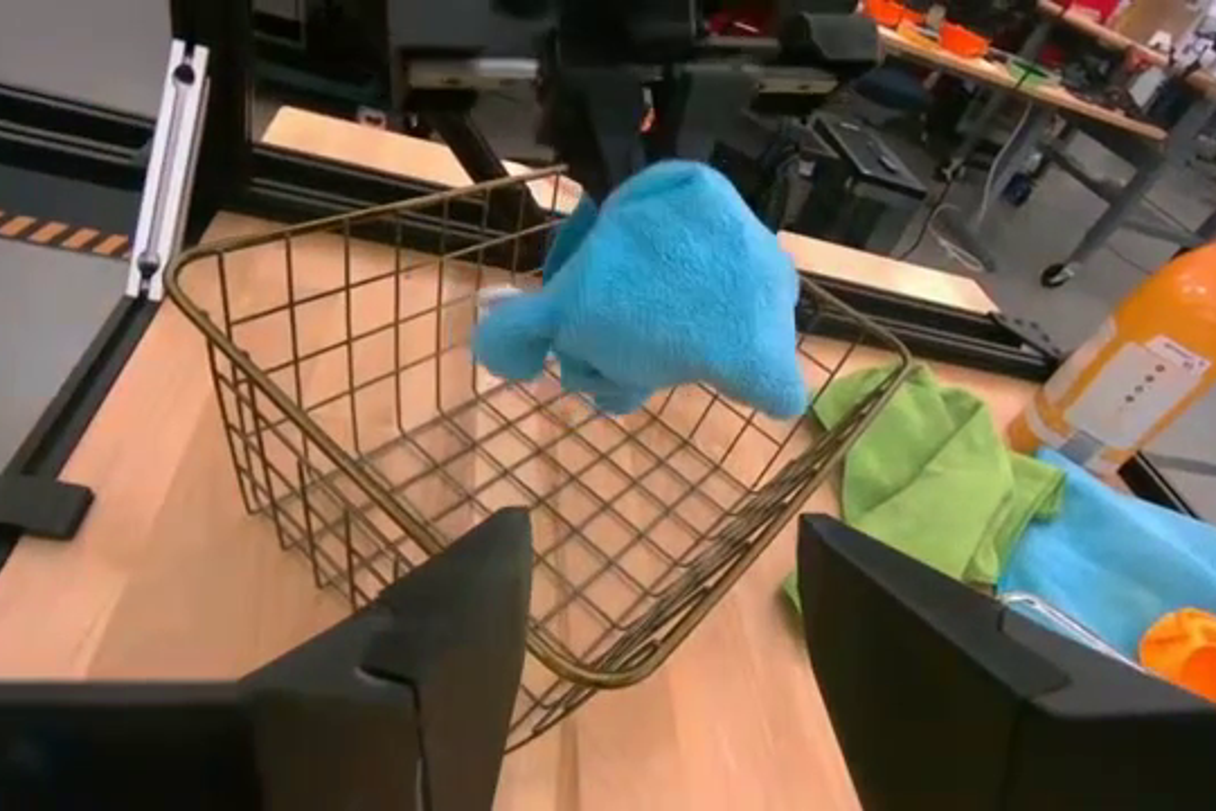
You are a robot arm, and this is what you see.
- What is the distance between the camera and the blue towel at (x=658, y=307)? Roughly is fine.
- 22 centimetres, roughly.
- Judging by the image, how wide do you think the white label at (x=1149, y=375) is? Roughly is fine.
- Somewhere near 5 centimetres.
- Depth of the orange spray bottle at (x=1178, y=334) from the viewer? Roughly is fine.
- The camera is 48 centimetres from the orange spray bottle at (x=1178, y=334).
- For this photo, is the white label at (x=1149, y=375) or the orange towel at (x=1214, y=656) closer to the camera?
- the orange towel
